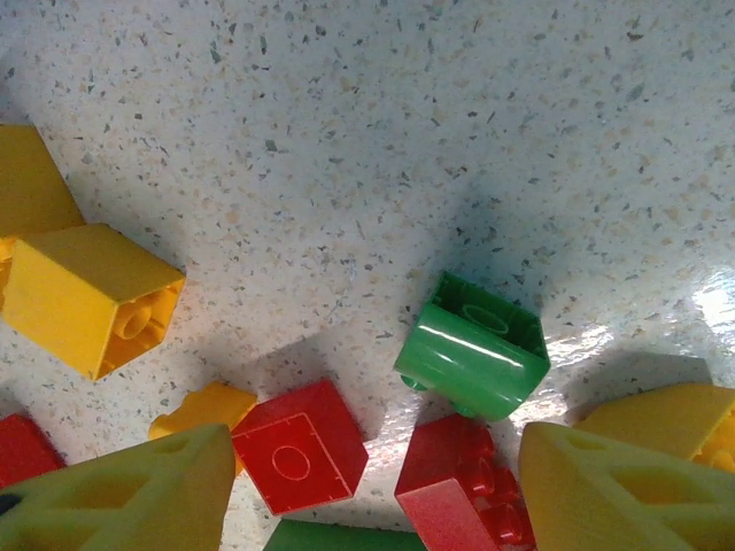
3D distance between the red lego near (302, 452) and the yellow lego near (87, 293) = 7.9 cm.
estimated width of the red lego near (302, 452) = 3.7 cm.
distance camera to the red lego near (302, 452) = 13.7 cm.
